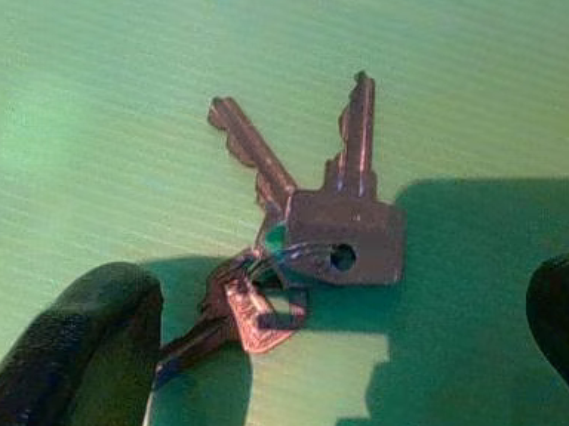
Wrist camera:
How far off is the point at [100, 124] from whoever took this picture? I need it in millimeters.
136 millimeters
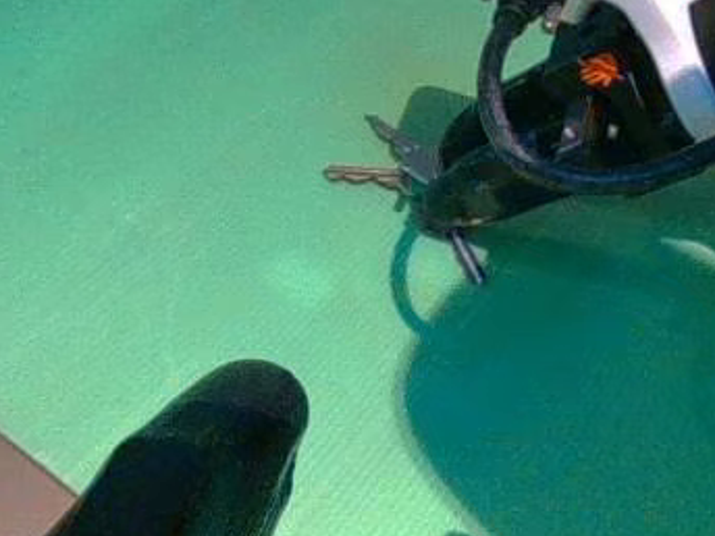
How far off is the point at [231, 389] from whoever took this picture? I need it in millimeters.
96 millimeters
